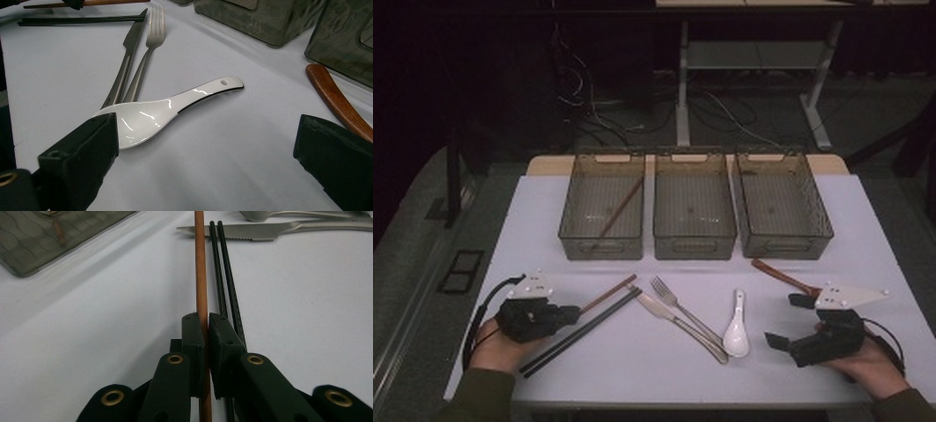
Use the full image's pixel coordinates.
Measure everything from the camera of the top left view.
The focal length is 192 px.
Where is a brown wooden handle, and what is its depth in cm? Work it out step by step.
Position in the image: (337, 99)
Edges: (331, 111), (347, 99)
Apparent size = sqrt((347 - 331)**2 + (111 - 99)**2) = 20 px
Actual size ~ 1.6 cm
Depth = focal length * actual size / apparent size = 192 * 1.6 / 20 = 15.4 cm
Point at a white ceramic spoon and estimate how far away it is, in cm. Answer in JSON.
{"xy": [162, 108], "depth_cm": 15.7}
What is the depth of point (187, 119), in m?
0.162
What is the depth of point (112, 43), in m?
0.258
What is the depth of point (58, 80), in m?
0.221
